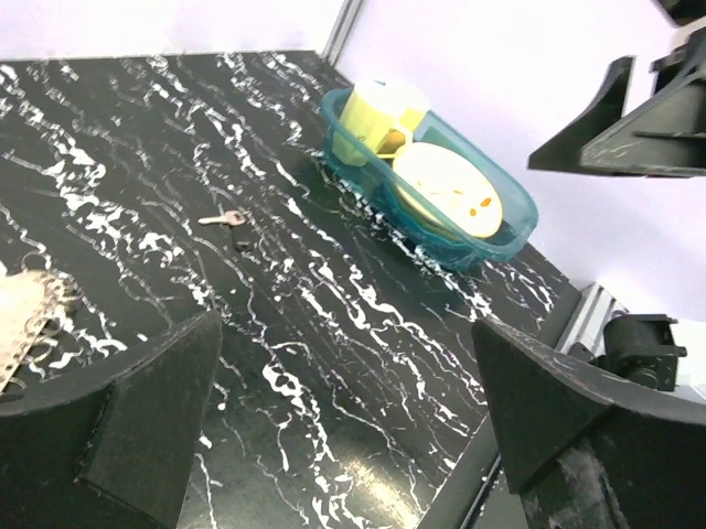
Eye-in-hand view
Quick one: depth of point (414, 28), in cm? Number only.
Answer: 83.5
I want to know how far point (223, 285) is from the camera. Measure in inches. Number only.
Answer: 18.0
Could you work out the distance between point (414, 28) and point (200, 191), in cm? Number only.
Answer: 57.5
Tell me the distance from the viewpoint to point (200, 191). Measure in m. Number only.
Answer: 0.525
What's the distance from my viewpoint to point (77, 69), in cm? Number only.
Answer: 56.7
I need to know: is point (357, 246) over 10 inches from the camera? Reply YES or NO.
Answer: YES
